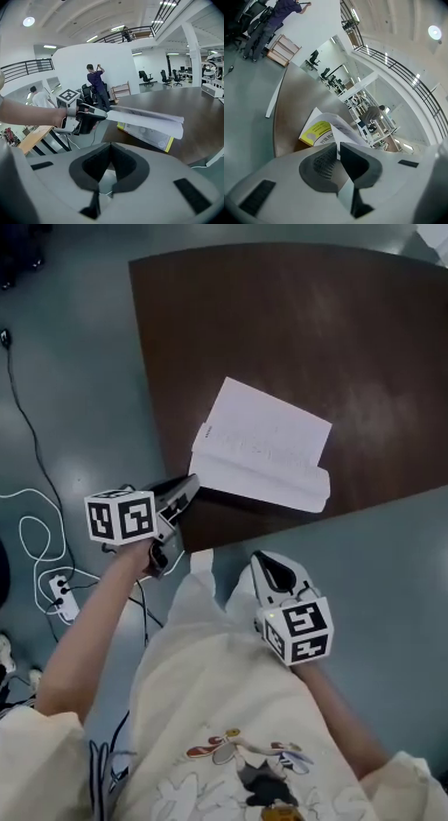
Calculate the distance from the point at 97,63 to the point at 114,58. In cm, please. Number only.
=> 70
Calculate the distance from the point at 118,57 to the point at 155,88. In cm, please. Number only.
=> 270
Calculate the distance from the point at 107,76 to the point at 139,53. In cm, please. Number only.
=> 325
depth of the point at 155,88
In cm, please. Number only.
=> 333
